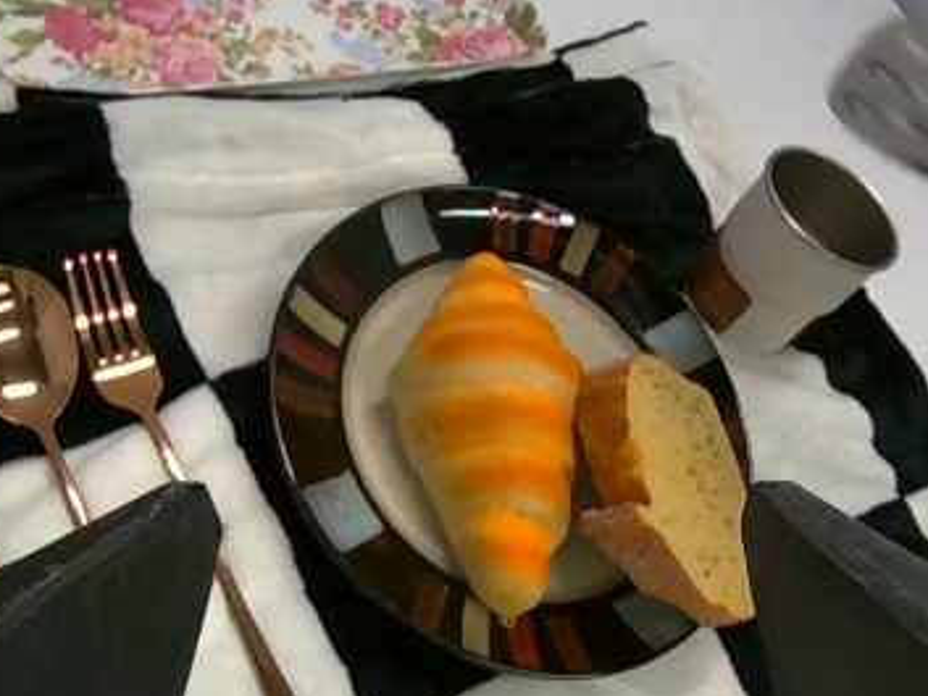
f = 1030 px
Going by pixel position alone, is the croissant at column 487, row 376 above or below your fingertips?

Above.

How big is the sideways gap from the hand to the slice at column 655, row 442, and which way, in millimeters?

Right 60 mm.

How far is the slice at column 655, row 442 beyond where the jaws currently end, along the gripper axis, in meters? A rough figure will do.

0.15 m.

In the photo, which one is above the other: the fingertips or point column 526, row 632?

The fingertips.

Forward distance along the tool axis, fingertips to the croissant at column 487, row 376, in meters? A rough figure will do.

0.16 m.

